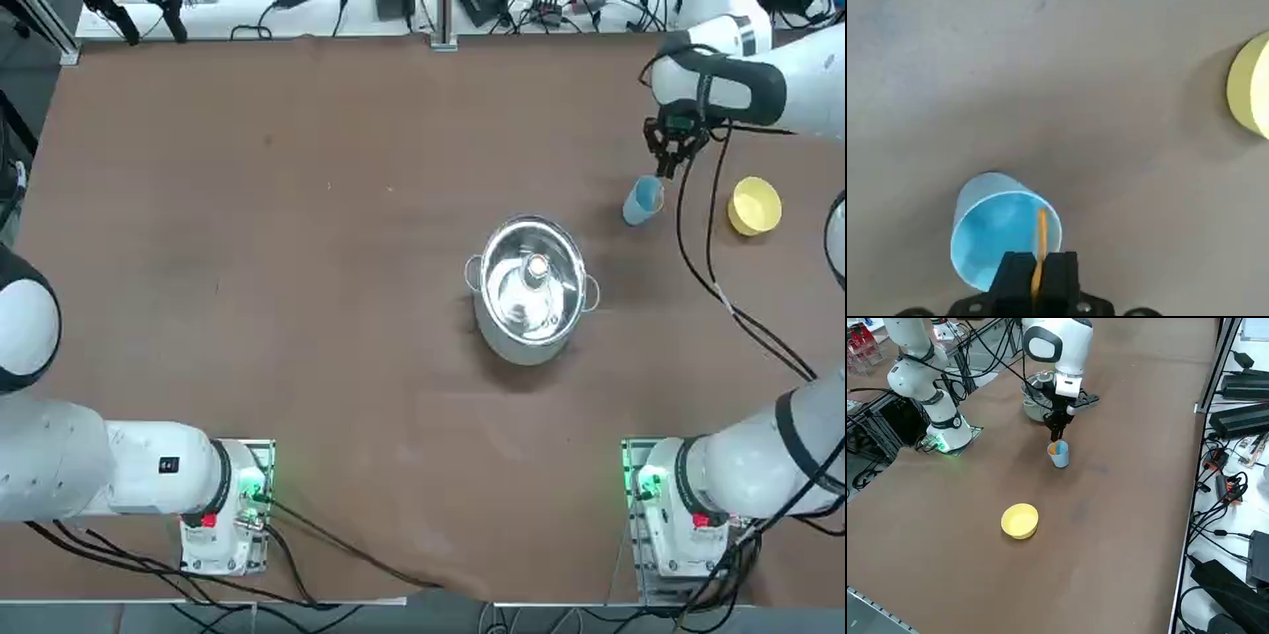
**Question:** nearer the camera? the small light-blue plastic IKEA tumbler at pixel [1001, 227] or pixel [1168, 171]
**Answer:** the small light-blue plastic IKEA tumbler at pixel [1001, 227]

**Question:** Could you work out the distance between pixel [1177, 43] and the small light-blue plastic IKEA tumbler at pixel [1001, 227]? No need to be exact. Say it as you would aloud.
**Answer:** twenty-three centimetres

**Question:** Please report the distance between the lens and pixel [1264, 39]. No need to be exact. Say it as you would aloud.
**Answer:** twenty-nine centimetres

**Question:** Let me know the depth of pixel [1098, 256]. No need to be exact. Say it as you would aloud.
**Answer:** thirty-four centimetres

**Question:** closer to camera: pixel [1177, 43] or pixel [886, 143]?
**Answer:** pixel [886, 143]

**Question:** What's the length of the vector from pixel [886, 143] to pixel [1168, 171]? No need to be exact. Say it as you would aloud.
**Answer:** twenty-six centimetres

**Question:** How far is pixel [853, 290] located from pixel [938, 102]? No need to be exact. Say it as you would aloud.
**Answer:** eighteen centimetres

